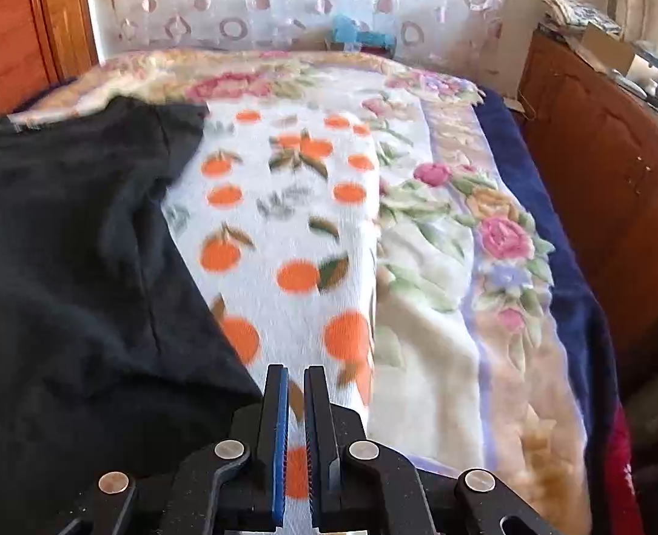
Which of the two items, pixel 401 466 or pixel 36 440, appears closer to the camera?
pixel 401 466

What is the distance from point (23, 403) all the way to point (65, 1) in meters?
2.178

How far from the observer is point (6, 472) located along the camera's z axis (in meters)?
0.088

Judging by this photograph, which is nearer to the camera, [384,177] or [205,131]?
[205,131]

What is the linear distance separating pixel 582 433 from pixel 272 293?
48.4 centimetres

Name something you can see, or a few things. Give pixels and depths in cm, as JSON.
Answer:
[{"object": "bed", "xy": [426, 403], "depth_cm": 42.1}]

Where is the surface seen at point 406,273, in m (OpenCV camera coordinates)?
(0.111, 0.009, 0.536)

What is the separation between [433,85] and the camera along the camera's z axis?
1043 mm

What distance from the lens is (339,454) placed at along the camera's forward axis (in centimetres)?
7.7

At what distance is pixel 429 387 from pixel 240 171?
13.43 inches

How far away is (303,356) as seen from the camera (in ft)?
0.472

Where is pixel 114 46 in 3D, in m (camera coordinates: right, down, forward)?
(-1.185, -1.290, 1.629)

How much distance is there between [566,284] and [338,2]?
160.8 centimetres

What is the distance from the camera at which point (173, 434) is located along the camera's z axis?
0.111m

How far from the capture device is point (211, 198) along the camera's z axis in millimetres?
205

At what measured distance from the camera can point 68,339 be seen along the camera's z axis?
12.6cm

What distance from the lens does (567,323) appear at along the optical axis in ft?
1.658

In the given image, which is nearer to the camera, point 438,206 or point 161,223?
point 161,223
